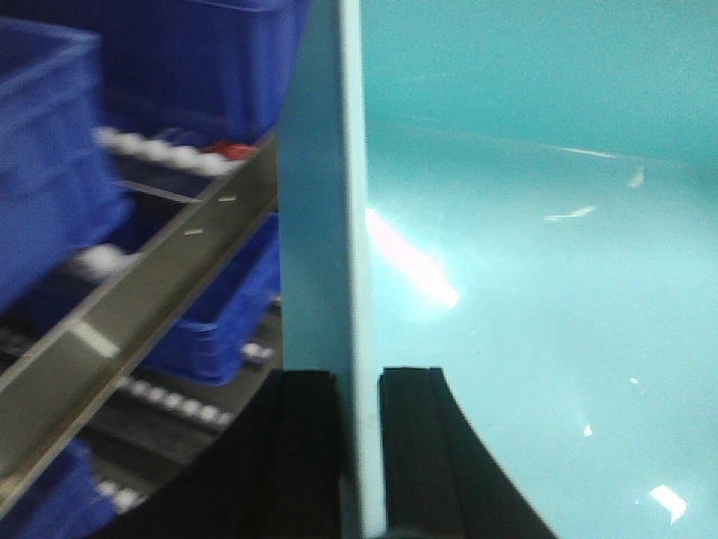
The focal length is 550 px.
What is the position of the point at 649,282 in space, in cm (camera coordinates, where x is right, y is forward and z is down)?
(13.5, 24.4, 1.6)

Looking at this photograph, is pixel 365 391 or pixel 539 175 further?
pixel 539 175

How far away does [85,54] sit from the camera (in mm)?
421

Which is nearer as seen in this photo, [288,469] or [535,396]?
[288,469]

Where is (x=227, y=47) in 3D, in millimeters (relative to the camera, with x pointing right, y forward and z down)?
(-120, 587, -207)

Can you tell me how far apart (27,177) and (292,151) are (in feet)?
0.959

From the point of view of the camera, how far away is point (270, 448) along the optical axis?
0.087m

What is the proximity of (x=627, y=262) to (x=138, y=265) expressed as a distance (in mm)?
357

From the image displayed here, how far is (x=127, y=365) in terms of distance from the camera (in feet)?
1.551

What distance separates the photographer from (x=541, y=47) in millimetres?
234

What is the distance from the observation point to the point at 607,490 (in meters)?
0.207

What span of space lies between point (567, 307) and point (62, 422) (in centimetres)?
36.6

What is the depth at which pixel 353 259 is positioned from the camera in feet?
0.368

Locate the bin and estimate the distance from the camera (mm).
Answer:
(202, 347), 828 mm

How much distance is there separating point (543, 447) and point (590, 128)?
0.144m

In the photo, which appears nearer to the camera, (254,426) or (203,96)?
(254,426)

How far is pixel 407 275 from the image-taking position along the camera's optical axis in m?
0.235

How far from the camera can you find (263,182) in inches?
23.75
